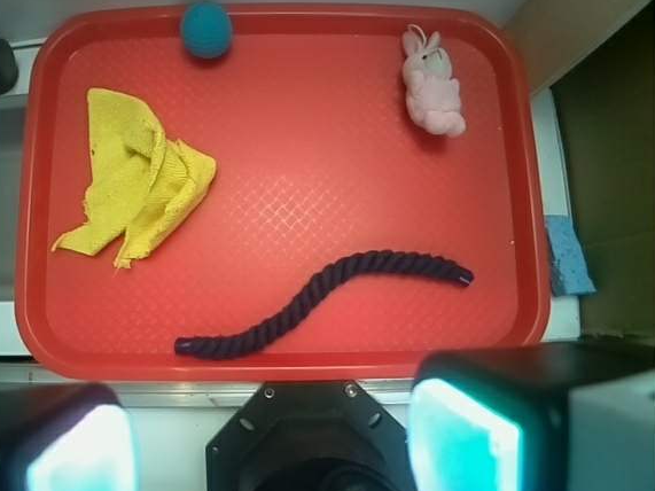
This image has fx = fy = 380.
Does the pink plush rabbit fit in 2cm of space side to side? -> no
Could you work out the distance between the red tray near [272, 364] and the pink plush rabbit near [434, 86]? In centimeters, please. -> 23.6
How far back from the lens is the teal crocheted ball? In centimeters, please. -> 27.7
